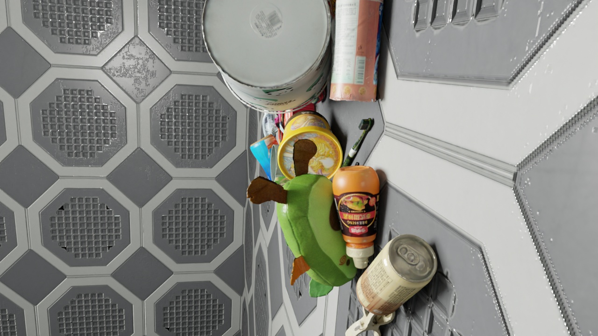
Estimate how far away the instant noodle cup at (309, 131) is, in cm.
82.0
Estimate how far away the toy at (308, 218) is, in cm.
65.8
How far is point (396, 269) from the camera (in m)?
0.465
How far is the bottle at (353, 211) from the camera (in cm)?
61.8
